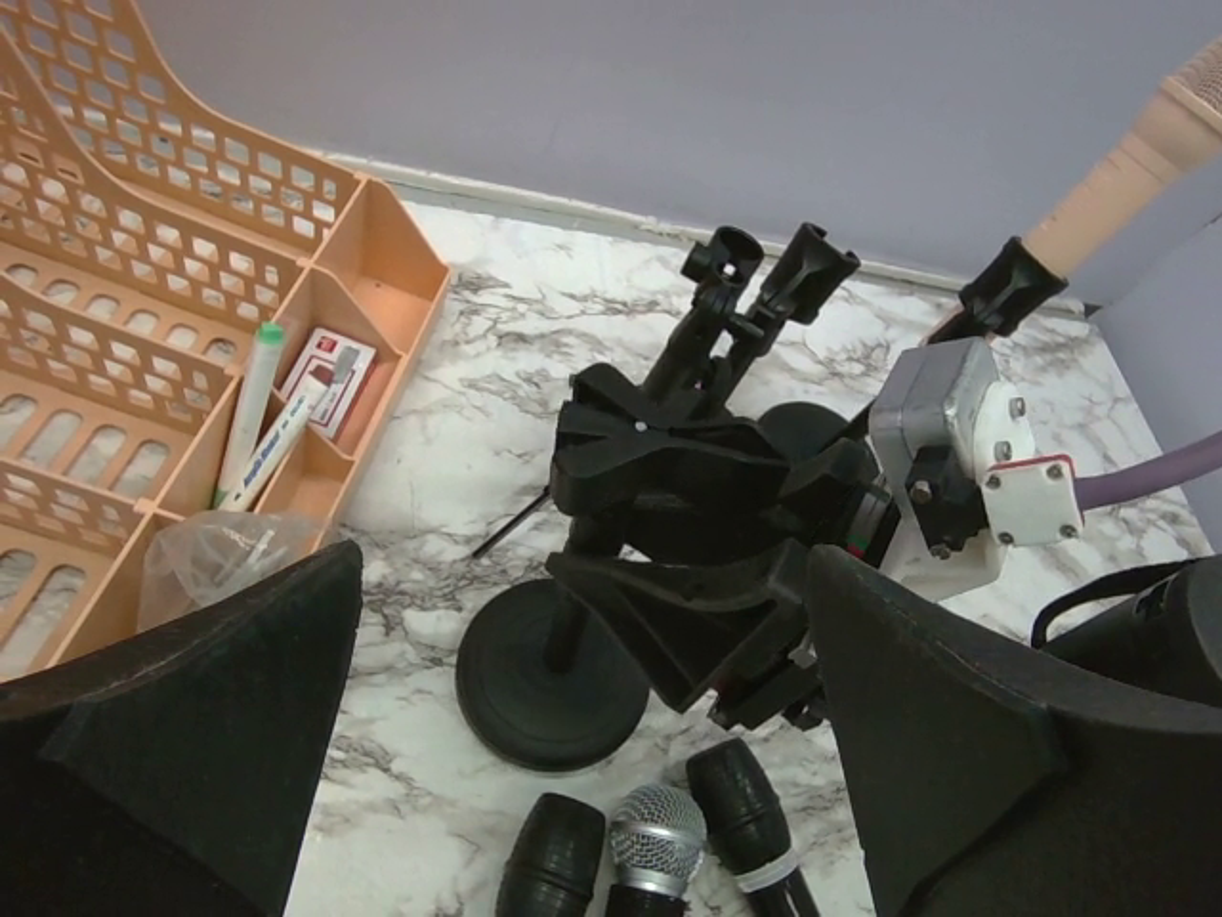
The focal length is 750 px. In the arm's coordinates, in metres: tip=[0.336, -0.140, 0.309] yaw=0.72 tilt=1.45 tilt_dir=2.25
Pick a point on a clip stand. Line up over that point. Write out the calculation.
Clip stand: pixel (554, 696)
Spot straight below the gripper: (410, 794)
Error right in the image ≈ 0.068 m
Error up in the image ≈ 0.052 m
Image right, in the arm's axes = (cos(yaw), sin(yaw)) = (cos(0.72), sin(0.72)) = (0.752, 0.659)
Image up, in the arm's axes = (-sin(yaw), cos(yaw)) = (-0.659, 0.752)
Move = error right × image right + error up × image up = 0.068 × (0.752, 0.659) + 0.052 × (-0.659, 0.752) = (0.017, 0.084) m
New position = tip + move = (0.336, -0.140) + (0.017, 0.084) = (0.353, -0.056) m
Distance to move = √(0.017² + 0.084²) = 0.086 m
Lined up before the move (within 0.02 m)? 0.086 ≥ 0.02, so no
